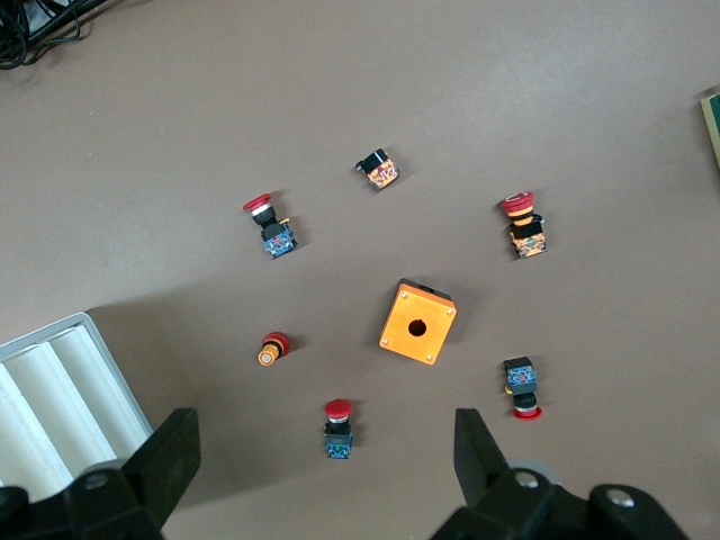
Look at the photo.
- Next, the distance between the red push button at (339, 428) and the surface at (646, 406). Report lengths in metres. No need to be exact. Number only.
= 0.42
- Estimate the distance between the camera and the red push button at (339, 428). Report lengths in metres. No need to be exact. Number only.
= 0.61
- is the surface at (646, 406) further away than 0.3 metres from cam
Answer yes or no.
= yes
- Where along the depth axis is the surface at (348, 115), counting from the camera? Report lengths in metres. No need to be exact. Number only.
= 0.53
